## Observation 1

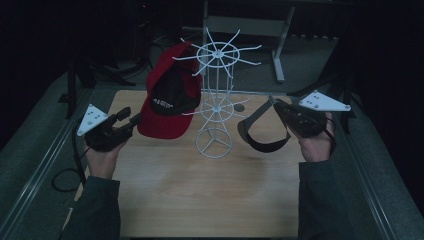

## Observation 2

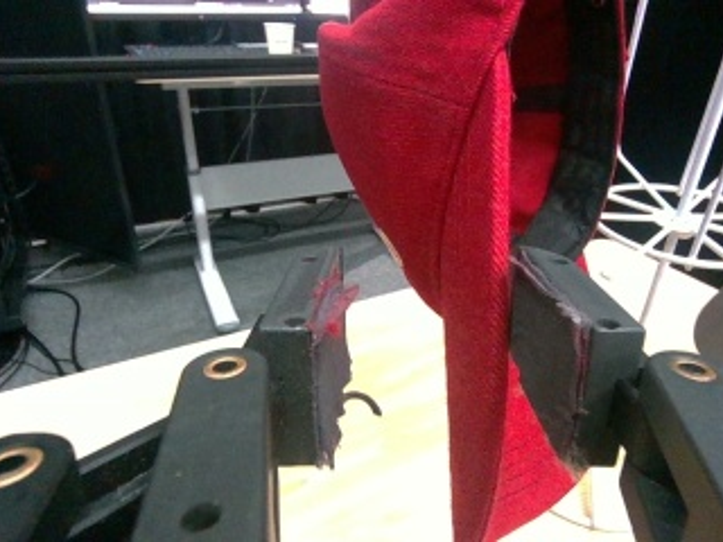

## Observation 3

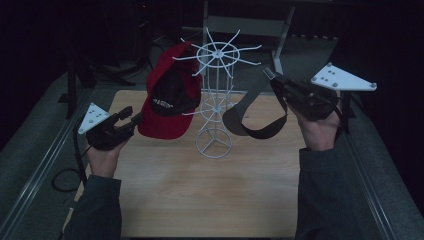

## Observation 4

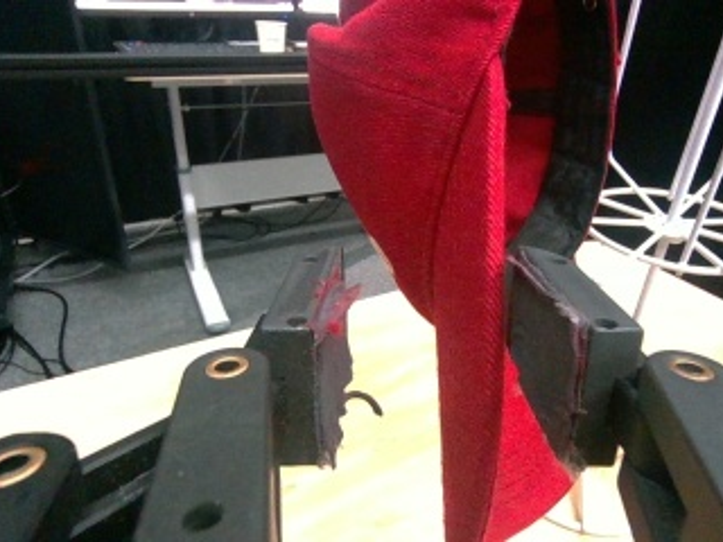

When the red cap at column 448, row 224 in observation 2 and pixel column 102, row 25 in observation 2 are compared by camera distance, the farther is pixel column 102, row 25 in observation 2.
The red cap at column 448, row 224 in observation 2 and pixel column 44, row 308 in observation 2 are 178 cm apart.
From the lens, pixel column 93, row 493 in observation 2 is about 6 cm away.
